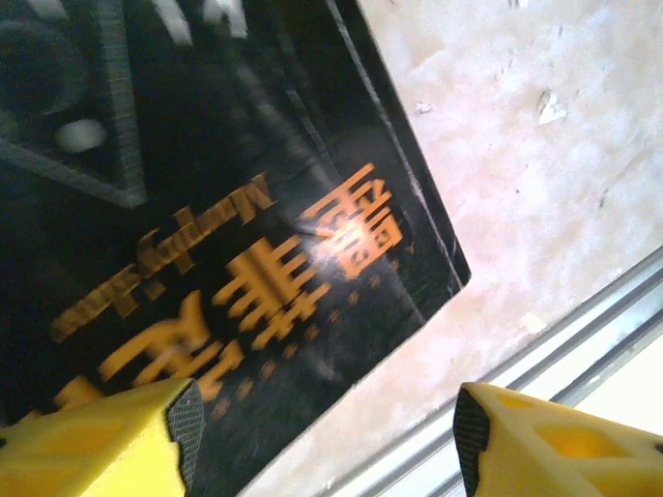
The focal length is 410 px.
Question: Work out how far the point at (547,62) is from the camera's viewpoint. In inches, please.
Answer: 6.0

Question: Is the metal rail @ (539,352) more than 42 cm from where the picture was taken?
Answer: no

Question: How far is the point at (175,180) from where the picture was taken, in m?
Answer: 0.094

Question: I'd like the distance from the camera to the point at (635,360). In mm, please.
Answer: 240

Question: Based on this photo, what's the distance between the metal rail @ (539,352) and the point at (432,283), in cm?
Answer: 9.9

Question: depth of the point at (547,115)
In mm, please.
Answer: 160

